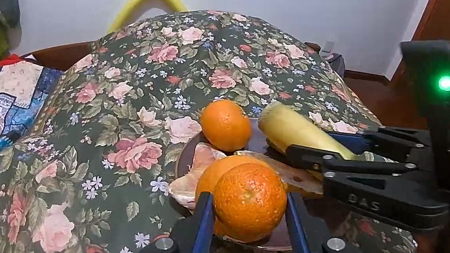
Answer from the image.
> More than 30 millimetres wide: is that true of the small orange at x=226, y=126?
Yes
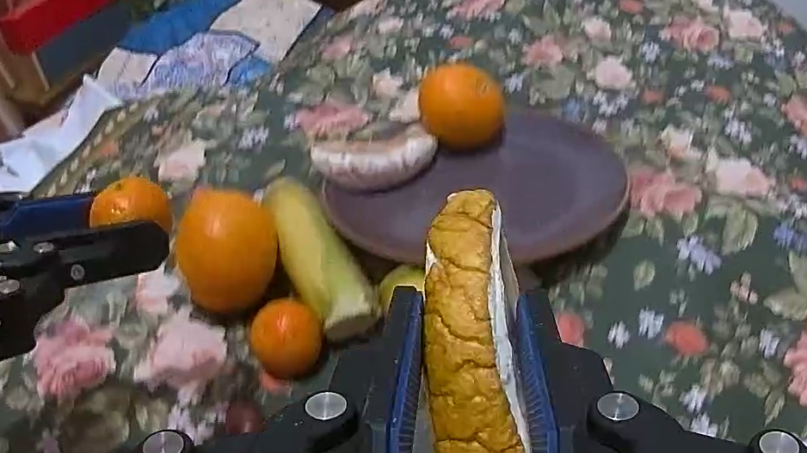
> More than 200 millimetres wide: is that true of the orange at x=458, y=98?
No
